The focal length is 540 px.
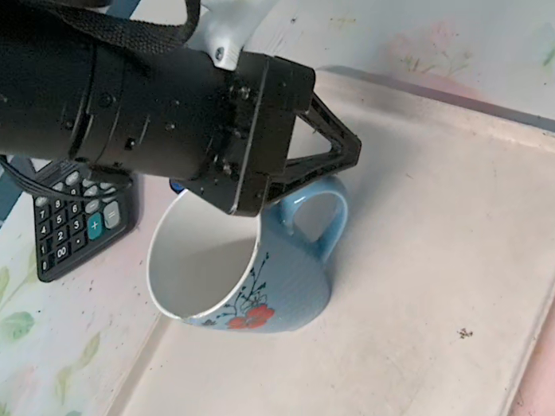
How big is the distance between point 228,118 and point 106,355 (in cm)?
32.0

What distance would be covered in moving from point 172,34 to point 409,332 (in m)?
0.22

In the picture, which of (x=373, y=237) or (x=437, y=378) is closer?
(x=437, y=378)

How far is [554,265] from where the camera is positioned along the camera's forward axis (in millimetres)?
299

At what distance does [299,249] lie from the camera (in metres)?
0.35

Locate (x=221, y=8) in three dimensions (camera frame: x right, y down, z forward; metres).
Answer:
(-0.024, -0.087, 0.249)

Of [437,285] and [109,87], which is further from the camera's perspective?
[437,285]

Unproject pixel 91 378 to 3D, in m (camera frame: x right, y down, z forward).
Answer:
(-0.150, 0.131, 0.502)

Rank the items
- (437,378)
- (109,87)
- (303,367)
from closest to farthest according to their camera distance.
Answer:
1. (109,87)
2. (437,378)
3. (303,367)

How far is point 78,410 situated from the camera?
1.629ft

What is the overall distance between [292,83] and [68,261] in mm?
394

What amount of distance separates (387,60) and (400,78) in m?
0.02

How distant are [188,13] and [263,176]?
0.227ft

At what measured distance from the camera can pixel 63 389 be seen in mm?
516

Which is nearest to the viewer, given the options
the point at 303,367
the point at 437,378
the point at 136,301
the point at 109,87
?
the point at 109,87

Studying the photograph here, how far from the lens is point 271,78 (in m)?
0.23

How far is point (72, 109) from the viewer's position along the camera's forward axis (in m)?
0.21

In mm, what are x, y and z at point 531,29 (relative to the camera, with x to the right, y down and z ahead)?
(187, -122, 360)

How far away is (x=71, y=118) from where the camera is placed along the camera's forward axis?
0.21m

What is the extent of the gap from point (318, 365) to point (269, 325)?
0.04m

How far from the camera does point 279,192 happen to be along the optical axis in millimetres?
272

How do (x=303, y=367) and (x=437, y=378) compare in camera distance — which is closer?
(x=437, y=378)

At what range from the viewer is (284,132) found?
23.6cm
